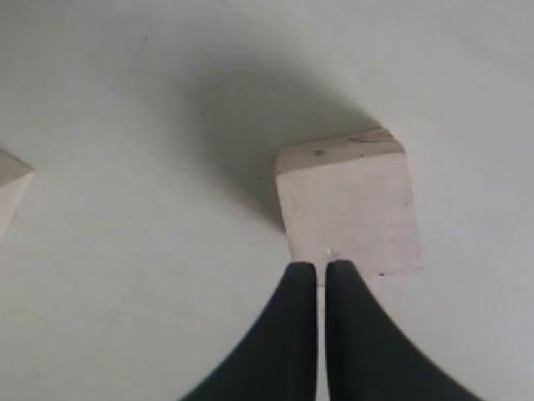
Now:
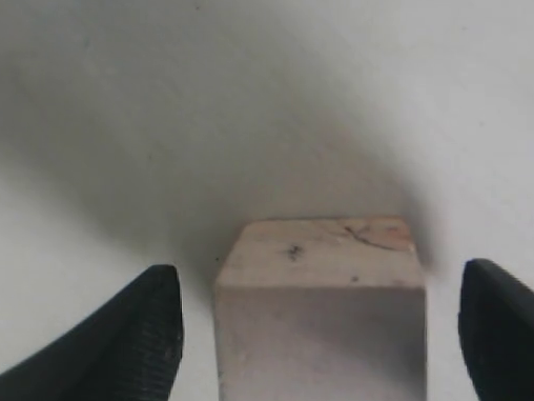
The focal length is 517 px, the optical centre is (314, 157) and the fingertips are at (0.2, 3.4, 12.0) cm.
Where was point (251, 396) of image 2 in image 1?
[308, 237]
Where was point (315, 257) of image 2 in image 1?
[334, 152]
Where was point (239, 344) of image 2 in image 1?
[296, 206]
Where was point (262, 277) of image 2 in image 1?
[302, 165]
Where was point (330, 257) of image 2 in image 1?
[343, 150]
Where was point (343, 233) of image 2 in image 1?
[347, 141]
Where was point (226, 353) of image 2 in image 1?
[289, 213]
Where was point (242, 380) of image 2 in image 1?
[301, 227]
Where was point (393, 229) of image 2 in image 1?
[379, 133]
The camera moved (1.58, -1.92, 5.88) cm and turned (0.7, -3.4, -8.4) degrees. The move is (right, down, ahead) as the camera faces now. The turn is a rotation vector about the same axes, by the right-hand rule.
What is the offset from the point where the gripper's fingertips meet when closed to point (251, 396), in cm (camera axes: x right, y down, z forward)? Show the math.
Match in image 1: (308, 237)
Lens distortion: small
Corrected for the turn = (308, 237) rotated by (-0.7, 3.4, 8.4) degrees = (326, 244)
Shift in y = 244 - 396 = -152 px
Pixels from centre = 244 - 157 = 87 px
Depth = (focal length × move down - pixels from centre × move ahead) / shift = (517 × (-1.92) - 87 × 5.88) / (-152) = (-992.64 - 511.56) / (-152) = -1504.2 / (-152) = 9.9 cm
Right of the camera = (x - centre x) × depth / focal length = (251 - 314) × 9.9 / 517 = -1.2 cm
Down from the camera = (y - centre y) × depth / focal length = (396 - 157) × 9.9 / 517 = 4.6 cm
From the fingertips = (right, down, depth) - fingertips = (-1.2, 4.6, 9.9) - (0.2, 3.4, 12.0) = (-1.4, 1.2, -2.1) cm
Between the fingers? yes
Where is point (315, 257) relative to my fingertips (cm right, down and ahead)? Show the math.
Match in image 1: (334, 152)
Lens distortion: small
Corrected for the turn = (334, 152) rotated by (-0.7, 3.4, 8.4) degrees = (365, 164)
Shift in y = 164 - 257 = -93 px
Pixels from centre = 164 - 157 = 7 px
Depth = (focal length × move down - pixels from centre × move ahead) / shift = (517 × (-1.92) - 7 × 5.88) / (-93) = (-992.64 - 41.16) / (-93) = -1033.8 / (-93) = 11.1 cm
Right of the camera = (x - centre x) × depth / focal length = (315 - 314) × 11.1 / 517 = 0.0 cm
Down from the camera = (y - centre y) × depth / focal length = (257 - 157) × 11.1 / 517 = 2.1 cm
From the fingertips = (right, down, depth) - fingertips = (0.0, 2.1, 11.1) - (0.2, 3.4, 12.0) = (-0.2, -1.3, -0.9) cm
Between the fingers? maybe
